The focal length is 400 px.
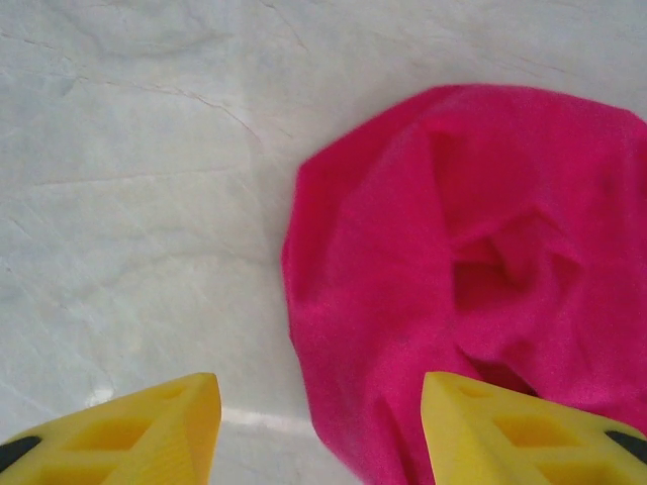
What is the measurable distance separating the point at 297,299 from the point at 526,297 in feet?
0.325

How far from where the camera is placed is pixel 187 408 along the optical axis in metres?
0.073

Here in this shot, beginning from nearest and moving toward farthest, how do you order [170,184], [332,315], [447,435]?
[447,435] < [332,315] < [170,184]

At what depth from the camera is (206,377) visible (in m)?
0.086

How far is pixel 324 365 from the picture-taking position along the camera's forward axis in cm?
18.9

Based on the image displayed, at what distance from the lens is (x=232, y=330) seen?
22.6 centimetres

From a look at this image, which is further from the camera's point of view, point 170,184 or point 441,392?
point 170,184

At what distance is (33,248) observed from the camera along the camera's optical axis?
0.671 ft

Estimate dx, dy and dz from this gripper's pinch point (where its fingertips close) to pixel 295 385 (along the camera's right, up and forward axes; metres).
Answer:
(-0.014, -0.049, 0.143)

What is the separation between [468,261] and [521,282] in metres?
0.022

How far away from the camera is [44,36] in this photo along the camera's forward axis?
192 millimetres

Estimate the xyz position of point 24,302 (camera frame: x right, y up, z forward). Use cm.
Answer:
(-15.5, -3.1, 20.8)

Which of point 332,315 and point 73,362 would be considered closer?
point 332,315

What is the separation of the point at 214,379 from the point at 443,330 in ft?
0.348

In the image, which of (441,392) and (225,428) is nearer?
(441,392)

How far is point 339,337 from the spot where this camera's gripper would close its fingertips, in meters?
0.087

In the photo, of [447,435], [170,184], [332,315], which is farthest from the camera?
[170,184]

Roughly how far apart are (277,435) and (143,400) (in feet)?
0.607

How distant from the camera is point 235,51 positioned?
20.5 cm

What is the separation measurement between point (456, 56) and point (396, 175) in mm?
99

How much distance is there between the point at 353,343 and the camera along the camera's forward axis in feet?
0.573

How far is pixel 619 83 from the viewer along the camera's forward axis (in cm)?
23.9

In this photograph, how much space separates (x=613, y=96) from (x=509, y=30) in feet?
0.259

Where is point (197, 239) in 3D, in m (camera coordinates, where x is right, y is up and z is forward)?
(-0.065, 0.002, 0.216)

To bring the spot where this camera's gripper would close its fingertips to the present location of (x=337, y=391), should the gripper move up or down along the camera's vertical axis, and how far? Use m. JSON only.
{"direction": "down", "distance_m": 0.034}

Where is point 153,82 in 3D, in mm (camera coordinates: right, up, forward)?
(-84, 83, 202)

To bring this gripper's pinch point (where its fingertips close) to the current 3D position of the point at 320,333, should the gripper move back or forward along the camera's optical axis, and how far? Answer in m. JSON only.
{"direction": "forward", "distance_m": 0.091}
